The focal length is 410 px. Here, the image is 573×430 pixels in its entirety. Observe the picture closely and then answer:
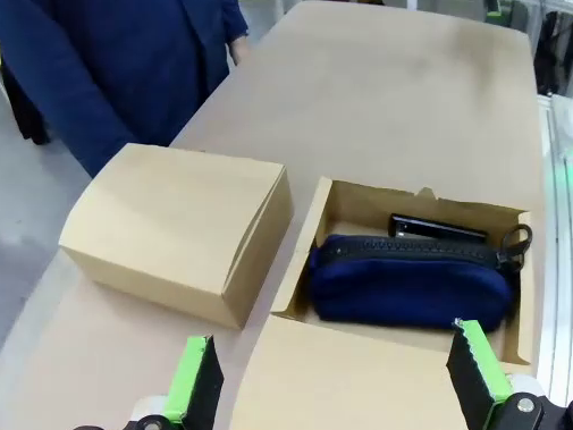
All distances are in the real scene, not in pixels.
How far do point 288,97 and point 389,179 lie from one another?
260 mm

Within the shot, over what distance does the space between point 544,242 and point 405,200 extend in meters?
0.214

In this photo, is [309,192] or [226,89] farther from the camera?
[226,89]

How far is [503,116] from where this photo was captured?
639mm

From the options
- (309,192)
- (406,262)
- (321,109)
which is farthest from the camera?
(321,109)

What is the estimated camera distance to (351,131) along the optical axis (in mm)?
640

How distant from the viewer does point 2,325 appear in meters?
1.308

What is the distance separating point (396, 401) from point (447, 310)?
0.135 meters

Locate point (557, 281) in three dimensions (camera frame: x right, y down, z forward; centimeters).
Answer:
(45.6, 10.9, 58.3)

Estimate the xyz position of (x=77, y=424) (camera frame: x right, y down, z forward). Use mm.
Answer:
(-246, 237, 390)

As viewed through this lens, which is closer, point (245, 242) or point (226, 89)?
point (245, 242)

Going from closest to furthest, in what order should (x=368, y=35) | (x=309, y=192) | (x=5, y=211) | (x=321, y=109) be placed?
(x=309, y=192), (x=321, y=109), (x=368, y=35), (x=5, y=211)

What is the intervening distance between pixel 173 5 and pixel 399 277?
1.877 ft

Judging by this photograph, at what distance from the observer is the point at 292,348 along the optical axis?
345 millimetres

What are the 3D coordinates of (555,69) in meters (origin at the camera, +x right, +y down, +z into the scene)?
(1.589, -0.898, 1.990)

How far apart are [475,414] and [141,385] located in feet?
1.346

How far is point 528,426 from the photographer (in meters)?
0.076

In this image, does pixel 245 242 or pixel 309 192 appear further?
pixel 309 192

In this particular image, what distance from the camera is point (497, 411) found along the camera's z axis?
9.0 cm

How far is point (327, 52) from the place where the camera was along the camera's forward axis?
0.816 m

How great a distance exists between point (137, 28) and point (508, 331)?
2.194 ft

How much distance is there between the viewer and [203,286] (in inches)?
15.38

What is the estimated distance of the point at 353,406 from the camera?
1.007 feet
